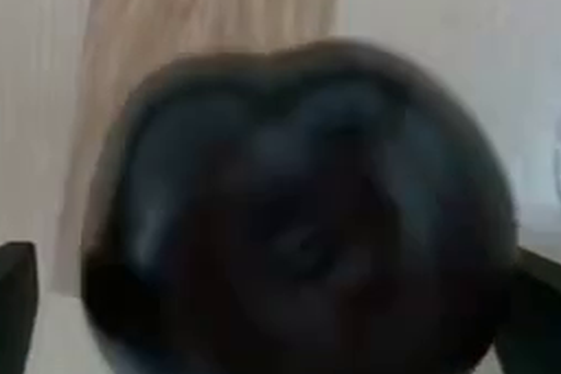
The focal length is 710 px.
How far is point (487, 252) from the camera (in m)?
0.094
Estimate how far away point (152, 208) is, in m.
0.094
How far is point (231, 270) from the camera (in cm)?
8.9
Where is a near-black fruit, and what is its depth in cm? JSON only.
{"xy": [299, 259], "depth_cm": 8.8}
